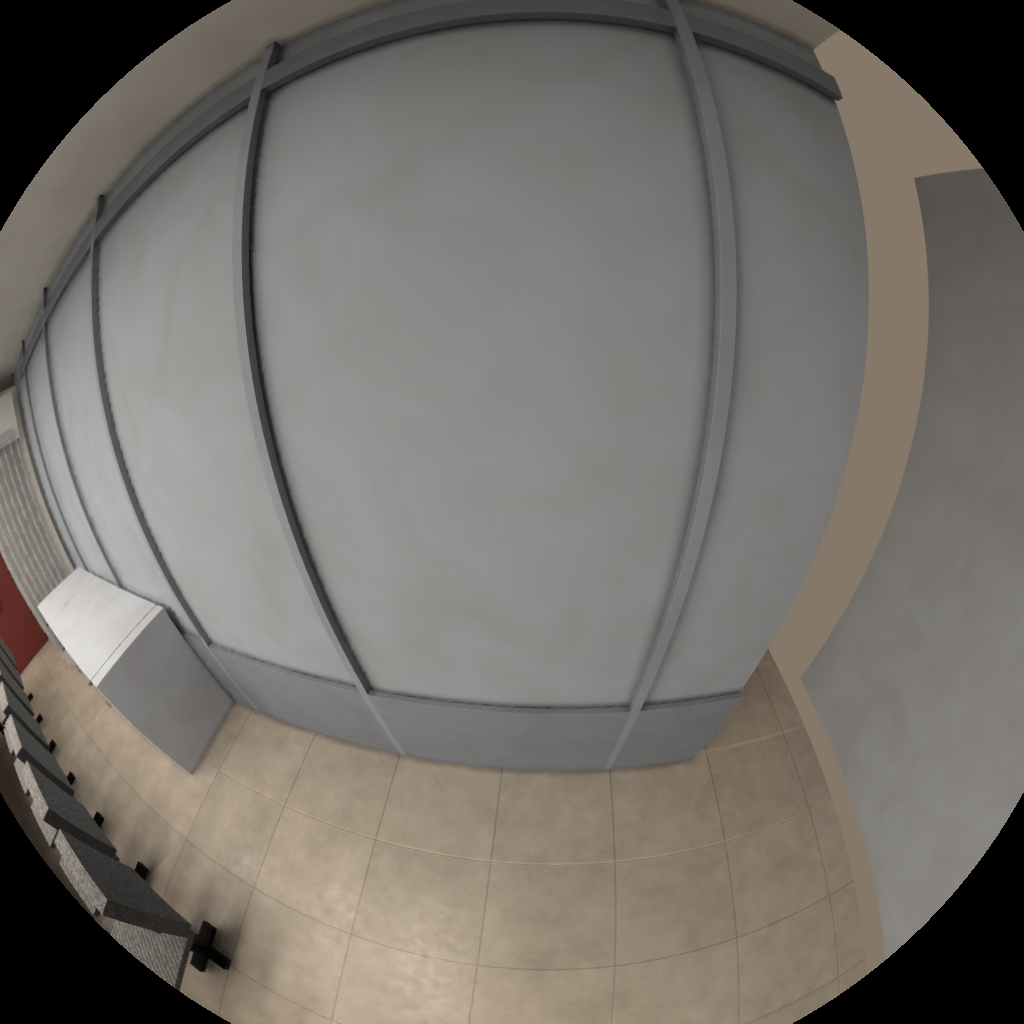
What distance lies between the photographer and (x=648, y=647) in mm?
1063

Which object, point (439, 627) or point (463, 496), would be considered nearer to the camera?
point (463, 496)

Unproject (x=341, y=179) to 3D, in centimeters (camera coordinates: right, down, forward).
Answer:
(-39.5, -77.1, 48.3)

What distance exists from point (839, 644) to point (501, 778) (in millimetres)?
2245

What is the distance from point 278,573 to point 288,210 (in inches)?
45.09

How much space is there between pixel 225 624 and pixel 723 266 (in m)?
2.31

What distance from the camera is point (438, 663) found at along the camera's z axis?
3.880ft

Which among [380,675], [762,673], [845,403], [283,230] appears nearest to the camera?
[283,230]

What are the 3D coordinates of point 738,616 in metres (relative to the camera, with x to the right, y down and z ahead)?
(0.762, 0.352, 0.979)

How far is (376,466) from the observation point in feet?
2.73

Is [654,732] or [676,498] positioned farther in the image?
[654,732]

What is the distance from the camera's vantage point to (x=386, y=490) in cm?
86.1

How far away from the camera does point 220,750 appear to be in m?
1.38

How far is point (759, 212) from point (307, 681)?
2.31 metres

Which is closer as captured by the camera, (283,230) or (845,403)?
(283,230)

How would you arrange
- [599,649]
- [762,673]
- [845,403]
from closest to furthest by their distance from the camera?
1. [845,403]
2. [599,649]
3. [762,673]

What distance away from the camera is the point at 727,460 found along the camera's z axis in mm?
744

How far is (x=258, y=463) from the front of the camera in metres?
0.85

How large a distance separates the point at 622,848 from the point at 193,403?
2570 mm

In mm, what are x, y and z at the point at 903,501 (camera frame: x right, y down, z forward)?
(2075, -56, 1023)

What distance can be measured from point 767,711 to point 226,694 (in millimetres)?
3750

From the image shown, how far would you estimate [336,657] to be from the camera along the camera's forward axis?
4.118ft

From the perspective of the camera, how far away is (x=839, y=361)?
22.46 inches
